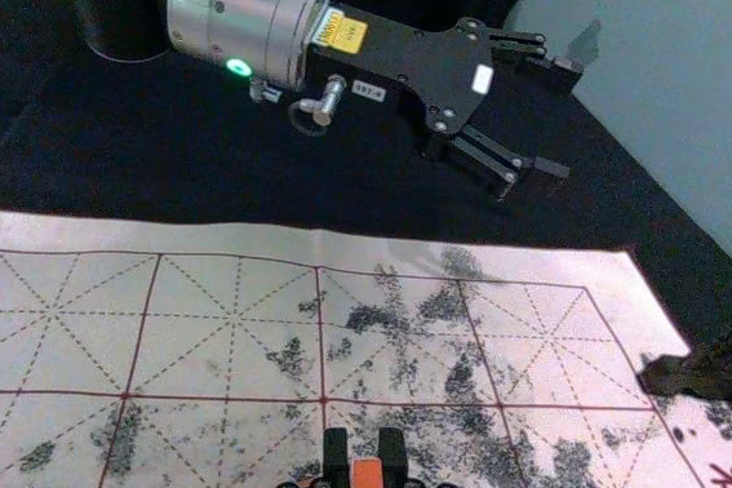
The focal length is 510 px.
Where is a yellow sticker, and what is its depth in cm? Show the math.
Position in the image: (349, 36)
Edge pixels: (323, 25), (362, 40)
Apparent span = sqrt((362 - 323)^2 + (40 - 25)^2) = 42 px
Actual span ≈ 2.3 cm
Depth = focal length * actual span / apparent span = 510 * 2.3 / 42 = 27.9 cm
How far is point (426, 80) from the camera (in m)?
0.260
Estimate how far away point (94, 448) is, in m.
0.228
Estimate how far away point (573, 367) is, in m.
0.310
